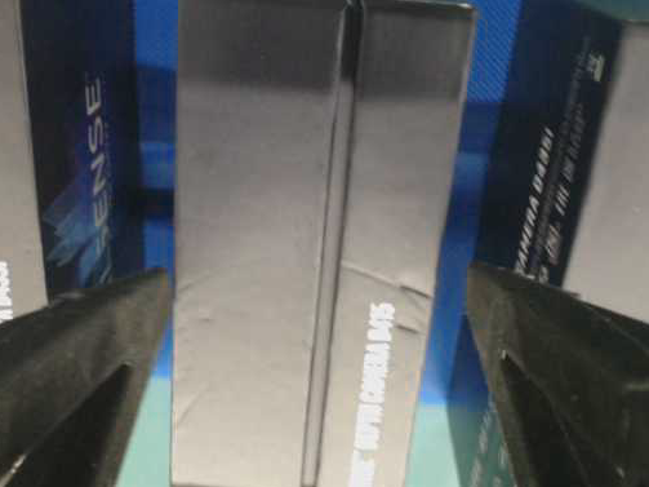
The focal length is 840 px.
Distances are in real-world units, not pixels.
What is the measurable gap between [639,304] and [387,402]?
56 mm

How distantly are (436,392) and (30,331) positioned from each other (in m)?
0.196

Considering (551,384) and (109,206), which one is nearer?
(551,384)

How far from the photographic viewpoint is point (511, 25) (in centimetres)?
24.0

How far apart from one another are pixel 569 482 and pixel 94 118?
14.3cm

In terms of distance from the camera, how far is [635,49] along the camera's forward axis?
0.153 meters

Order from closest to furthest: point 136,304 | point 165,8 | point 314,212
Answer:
point 136,304, point 314,212, point 165,8

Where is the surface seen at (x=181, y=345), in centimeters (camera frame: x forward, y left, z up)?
(17.8, 3.1, -2.2)

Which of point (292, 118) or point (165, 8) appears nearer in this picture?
point (292, 118)

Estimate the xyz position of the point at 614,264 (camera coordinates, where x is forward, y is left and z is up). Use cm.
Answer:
(16.8, -5.8, -0.4)

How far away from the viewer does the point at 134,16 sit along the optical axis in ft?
0.787

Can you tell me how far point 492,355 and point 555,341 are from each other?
3.1 cm

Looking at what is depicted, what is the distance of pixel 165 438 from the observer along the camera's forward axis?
0.304 meters

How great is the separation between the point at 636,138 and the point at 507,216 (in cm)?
6.9

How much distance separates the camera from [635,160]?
0.525ft

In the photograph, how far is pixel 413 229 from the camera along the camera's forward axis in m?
0.166

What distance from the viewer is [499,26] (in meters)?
0.240

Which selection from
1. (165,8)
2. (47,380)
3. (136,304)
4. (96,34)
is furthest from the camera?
(165,8)

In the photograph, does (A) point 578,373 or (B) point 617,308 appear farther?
(B) point 617,308

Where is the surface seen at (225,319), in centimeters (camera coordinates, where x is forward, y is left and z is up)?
(17.5, 2.1, -1.6)

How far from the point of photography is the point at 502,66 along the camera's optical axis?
0.805 ft

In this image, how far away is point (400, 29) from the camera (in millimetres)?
151

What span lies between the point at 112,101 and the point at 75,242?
0.155ft
